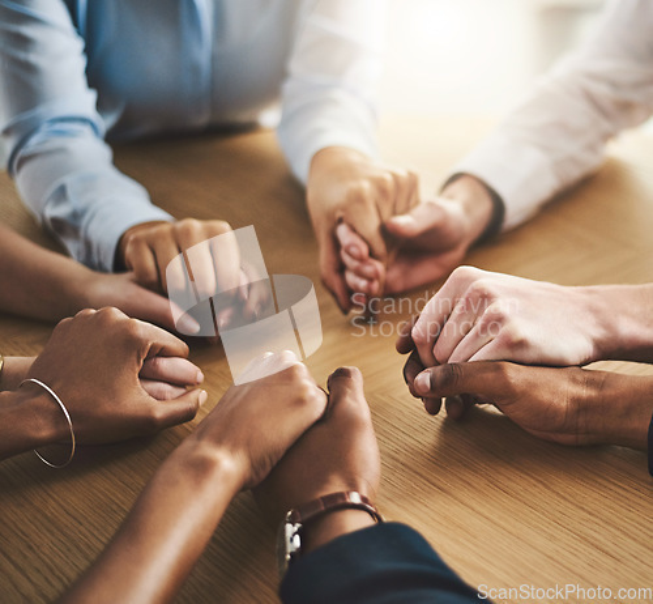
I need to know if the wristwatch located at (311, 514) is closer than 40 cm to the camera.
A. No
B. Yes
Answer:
A. No
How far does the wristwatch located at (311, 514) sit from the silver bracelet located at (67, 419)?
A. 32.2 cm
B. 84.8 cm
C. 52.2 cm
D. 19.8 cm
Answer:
D. 19.8 cm
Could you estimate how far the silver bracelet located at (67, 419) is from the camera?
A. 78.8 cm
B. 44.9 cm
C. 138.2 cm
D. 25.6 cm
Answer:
A. 78.8 cm
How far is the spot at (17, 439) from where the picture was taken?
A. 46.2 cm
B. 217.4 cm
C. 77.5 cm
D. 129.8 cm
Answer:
C. 77.5 cm
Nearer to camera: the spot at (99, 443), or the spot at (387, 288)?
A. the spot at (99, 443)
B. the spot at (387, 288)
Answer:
A. the spot at (99, 443)
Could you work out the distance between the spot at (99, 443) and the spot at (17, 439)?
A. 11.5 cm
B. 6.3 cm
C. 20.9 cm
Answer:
B. 6.3 cm
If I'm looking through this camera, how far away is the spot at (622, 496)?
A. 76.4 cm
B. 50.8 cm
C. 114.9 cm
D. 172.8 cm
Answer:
A. 76.4 cm
